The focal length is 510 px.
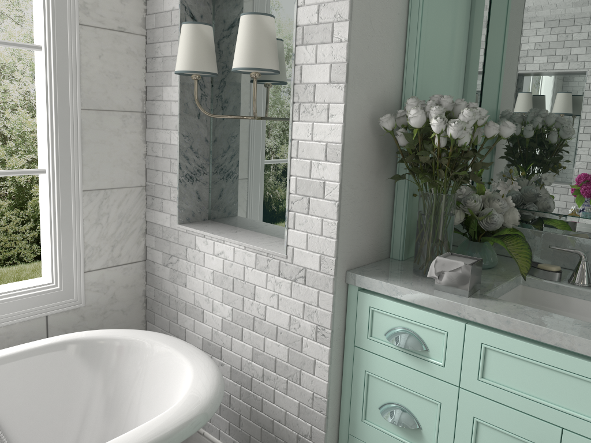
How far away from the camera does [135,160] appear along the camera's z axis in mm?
2509

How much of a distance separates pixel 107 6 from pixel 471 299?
6.44 ft

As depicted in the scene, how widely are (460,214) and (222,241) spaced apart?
986mm

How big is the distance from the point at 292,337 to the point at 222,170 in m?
0.89

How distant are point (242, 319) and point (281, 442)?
1.68 ft

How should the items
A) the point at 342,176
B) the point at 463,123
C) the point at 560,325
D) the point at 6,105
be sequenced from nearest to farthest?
the point at 560,325 → the point at 463,123 → the point at 342,176 → the point at 6,105

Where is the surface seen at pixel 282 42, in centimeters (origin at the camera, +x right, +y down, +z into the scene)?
(-5, -65, 212)

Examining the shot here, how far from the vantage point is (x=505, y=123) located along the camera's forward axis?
1.76m

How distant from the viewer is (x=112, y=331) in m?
2.16

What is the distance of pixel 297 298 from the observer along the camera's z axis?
76.2 inches

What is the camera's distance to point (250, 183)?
232cm

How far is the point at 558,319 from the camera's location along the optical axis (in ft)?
4.83

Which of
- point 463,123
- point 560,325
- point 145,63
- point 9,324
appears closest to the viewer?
point 560,325

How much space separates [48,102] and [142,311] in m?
1.14

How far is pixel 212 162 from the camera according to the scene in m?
2.49

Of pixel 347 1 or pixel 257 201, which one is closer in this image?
pixel 347 1

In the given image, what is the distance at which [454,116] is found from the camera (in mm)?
1775

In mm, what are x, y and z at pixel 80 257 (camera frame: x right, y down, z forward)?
(-993, 266, 2362)

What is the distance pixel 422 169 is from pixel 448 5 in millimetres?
725

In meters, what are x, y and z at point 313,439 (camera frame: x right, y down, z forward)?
(0.07, 0.91, 1.94)

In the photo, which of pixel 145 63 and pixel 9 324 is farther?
pixel 145 63

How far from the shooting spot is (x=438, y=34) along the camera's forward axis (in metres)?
2.01

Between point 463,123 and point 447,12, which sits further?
point 447,12
